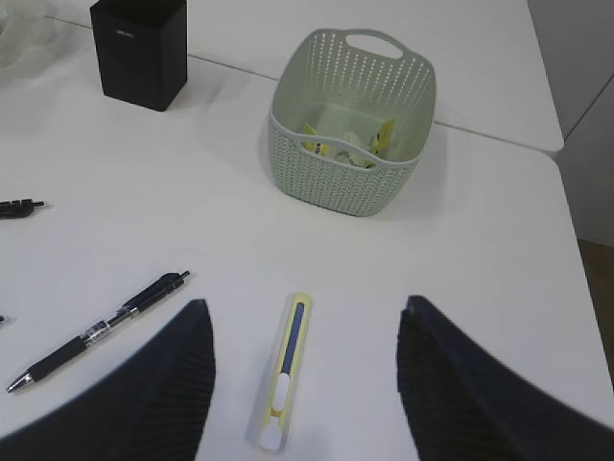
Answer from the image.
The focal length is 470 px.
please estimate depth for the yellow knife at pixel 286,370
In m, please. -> ~0.354 m.
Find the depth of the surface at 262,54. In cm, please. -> ~65.7 cm.
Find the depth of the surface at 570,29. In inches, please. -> ~42.4 in.
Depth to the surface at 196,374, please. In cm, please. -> ~10.1 cm.
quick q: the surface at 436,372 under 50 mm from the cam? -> No.
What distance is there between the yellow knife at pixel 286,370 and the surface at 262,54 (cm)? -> ~45.6 cm.
